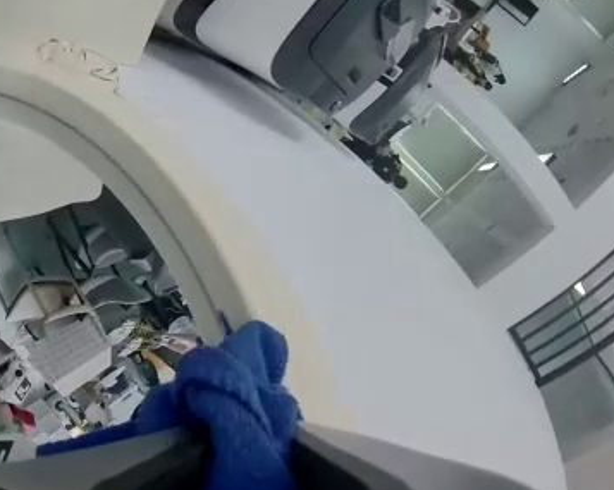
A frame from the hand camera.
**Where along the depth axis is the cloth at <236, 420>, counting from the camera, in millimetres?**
74 mm

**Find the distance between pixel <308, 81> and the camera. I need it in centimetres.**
62.9 cm

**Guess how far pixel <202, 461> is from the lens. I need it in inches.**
2.5 in

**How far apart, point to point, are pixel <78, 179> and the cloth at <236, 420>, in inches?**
32.5 in

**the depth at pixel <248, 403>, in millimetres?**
79 mm

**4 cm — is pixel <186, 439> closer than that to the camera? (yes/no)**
No

